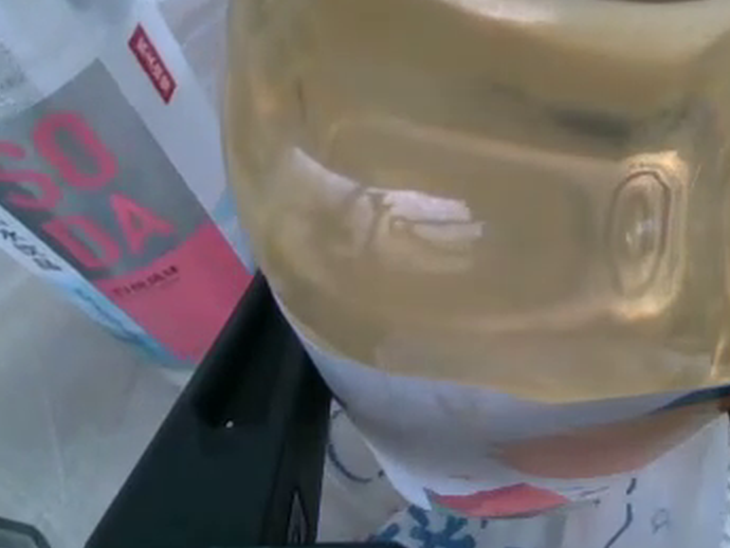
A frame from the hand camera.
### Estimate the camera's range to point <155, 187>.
Maybe 15.0 cm.

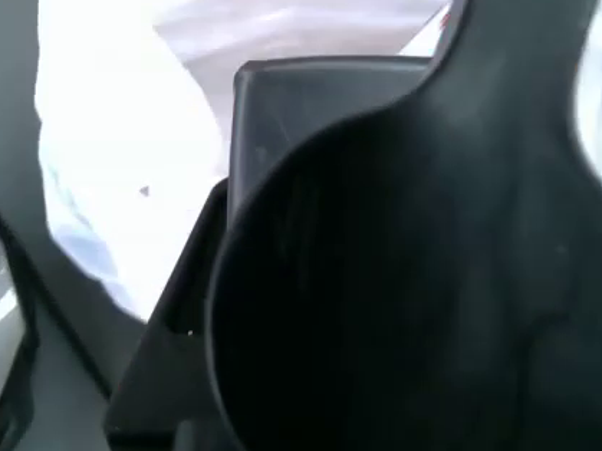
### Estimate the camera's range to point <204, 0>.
Maybe 24.2 cm.

